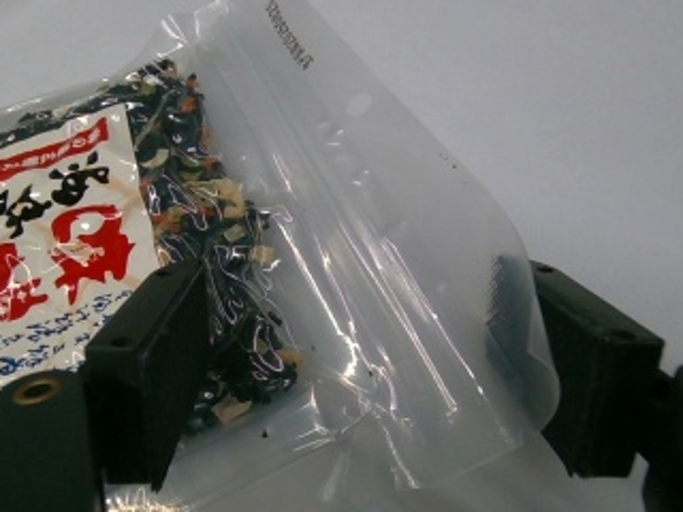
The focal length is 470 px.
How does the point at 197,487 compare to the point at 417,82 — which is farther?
the point at 417,82

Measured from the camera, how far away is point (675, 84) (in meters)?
0.148

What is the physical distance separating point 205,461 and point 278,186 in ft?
0.225

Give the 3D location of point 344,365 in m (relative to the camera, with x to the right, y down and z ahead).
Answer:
(0.000, 0.020, 0.086)

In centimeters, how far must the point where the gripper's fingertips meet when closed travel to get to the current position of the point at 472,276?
3.0

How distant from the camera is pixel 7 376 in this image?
0.339ft

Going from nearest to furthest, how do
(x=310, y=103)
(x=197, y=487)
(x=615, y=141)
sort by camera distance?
(x=197, y=487) < (x=615, y=141) < (x=310, y=103)

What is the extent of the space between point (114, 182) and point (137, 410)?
9.3 cm

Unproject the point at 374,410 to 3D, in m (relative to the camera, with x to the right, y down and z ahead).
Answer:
(0.006, 0.027, 0.082)

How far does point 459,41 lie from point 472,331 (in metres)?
0.129

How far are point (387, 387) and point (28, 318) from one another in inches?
3.59

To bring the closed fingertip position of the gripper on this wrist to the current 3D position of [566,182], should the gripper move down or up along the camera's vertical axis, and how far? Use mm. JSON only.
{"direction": "up", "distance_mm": 27}

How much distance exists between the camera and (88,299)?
0.113 m

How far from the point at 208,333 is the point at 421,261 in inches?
1.83

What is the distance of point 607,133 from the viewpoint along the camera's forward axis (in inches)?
5.54

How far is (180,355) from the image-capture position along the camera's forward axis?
0.238 ft

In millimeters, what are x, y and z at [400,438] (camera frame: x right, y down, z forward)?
(10, 31, 80)

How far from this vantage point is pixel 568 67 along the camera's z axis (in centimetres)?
16.0

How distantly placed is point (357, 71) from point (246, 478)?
14.5cm

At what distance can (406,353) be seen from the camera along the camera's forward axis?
8.8 cm

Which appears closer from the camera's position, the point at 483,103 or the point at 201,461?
the point at 201,461

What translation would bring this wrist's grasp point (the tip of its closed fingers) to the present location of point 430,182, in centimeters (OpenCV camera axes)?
(2.2, -2.6, 1.2)

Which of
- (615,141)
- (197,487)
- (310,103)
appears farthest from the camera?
(310,103)

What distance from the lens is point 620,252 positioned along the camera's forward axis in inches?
4.67

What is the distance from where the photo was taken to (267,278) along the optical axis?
0.099 metres

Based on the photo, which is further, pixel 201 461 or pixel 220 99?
pixel 220 99

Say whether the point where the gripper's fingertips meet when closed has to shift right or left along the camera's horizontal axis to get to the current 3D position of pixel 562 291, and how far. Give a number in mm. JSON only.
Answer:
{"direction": "right", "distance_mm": 35}
